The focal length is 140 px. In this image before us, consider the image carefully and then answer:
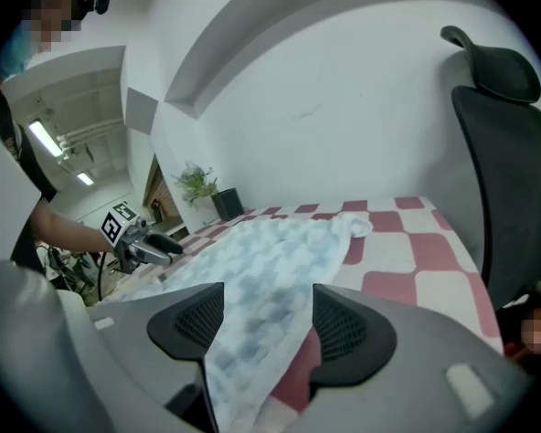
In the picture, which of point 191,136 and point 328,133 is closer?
point 328,133

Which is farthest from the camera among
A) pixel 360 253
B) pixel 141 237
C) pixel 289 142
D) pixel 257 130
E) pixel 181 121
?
pixel 181 121

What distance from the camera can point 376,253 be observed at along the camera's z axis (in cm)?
17.3

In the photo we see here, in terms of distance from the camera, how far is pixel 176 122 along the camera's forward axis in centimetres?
56.7

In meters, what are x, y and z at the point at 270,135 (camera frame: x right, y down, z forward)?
(0.000, -0.301, 0.468)

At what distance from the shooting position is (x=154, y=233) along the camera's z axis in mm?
290

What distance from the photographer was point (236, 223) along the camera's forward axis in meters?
0.503

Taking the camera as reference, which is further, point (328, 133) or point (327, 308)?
point (328, 133)

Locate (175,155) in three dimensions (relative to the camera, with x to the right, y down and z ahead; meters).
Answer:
(-0.485, -0.312, 0.582)

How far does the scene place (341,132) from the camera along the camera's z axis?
0.340 meters

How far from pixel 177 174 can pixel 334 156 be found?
74.6 centimetres

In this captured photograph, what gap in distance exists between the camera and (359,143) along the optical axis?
32.6 centimetres

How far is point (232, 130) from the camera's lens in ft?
1.797

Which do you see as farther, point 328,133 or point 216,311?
point 328,133

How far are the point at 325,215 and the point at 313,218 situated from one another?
0.032 meters

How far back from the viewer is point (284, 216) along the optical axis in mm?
425

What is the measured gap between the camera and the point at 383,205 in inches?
11.00

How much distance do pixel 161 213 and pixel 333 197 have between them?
9.667 ft

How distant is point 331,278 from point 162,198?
8.448ft

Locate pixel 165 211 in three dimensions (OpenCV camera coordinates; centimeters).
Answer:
(-187.5, -9.3, 210.3)

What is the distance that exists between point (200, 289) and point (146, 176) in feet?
7.826

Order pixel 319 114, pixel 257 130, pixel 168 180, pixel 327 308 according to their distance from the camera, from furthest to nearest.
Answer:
pixel 168 180, pixel 257 130, pixel 319 114, pixel 327 308

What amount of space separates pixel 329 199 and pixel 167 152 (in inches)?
33.31
